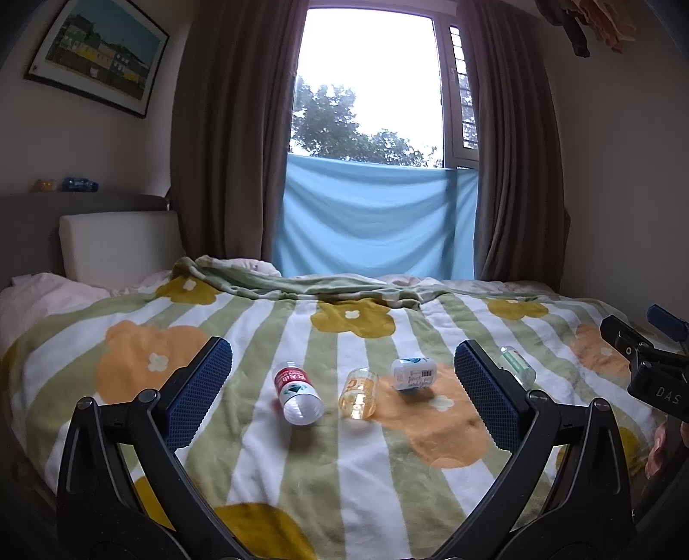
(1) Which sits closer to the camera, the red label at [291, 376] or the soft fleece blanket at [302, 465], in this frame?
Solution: The soft fleece blanket.
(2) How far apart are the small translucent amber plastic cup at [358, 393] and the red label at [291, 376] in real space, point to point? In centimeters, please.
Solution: About 11.1 centimetres.
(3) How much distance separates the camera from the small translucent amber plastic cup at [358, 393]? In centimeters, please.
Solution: About 38.4 centimetres.
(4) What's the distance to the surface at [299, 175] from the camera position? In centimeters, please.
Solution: About 128.3 centimetres.
